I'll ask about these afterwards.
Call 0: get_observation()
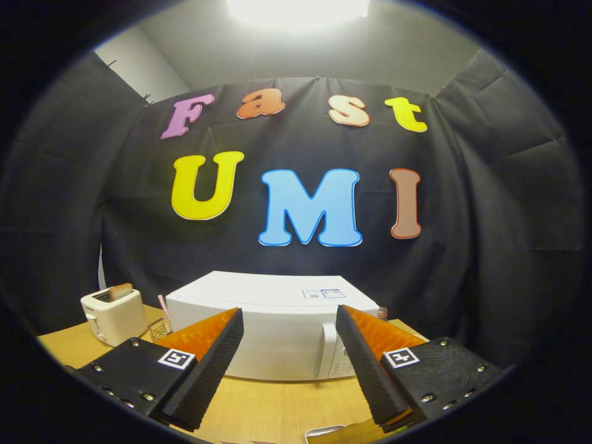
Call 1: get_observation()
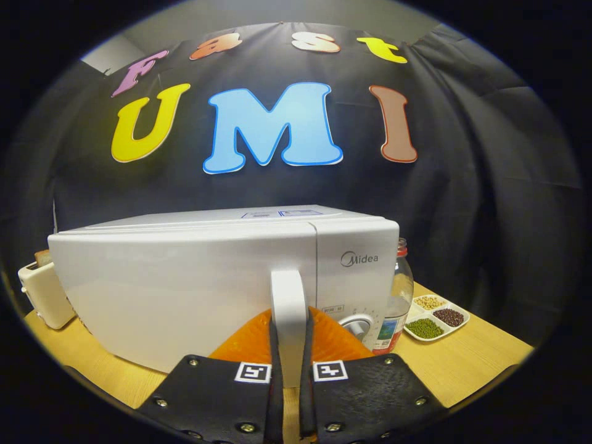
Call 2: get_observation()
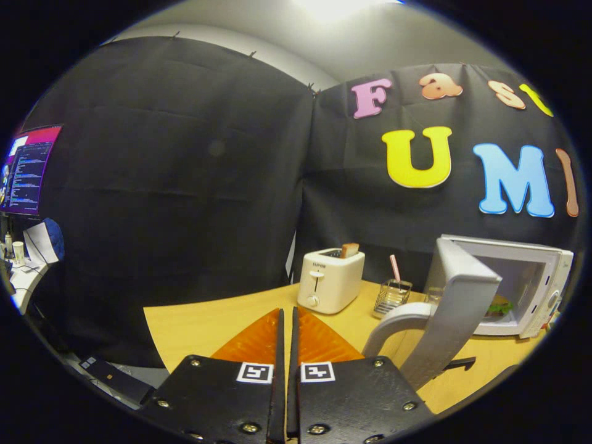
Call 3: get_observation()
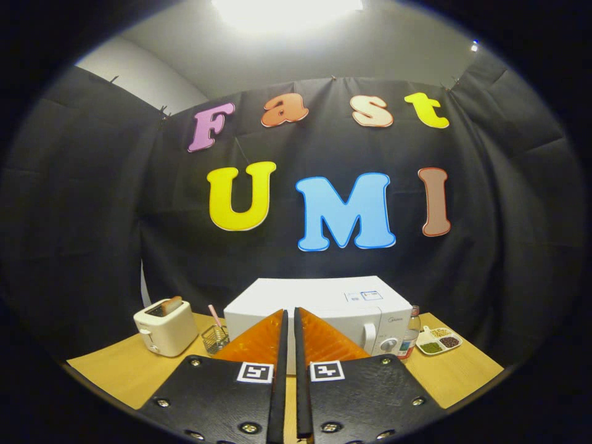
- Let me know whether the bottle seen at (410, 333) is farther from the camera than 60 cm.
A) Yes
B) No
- B
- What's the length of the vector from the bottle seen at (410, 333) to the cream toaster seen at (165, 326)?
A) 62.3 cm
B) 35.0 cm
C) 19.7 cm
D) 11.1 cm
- A
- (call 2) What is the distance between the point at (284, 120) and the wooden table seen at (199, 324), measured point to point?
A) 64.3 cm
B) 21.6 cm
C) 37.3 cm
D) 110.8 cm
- D
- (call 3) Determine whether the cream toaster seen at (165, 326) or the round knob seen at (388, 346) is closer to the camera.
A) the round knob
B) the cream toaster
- A
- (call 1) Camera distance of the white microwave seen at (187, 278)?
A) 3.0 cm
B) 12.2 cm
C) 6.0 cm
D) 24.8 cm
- B
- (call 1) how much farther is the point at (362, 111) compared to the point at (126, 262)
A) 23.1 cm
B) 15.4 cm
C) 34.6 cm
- C
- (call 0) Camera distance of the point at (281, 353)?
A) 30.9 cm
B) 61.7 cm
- A
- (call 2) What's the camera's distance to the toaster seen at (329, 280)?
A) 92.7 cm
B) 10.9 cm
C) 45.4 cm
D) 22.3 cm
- C
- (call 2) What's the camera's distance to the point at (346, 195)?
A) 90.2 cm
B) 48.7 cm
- A
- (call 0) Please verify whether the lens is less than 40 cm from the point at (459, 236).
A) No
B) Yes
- A
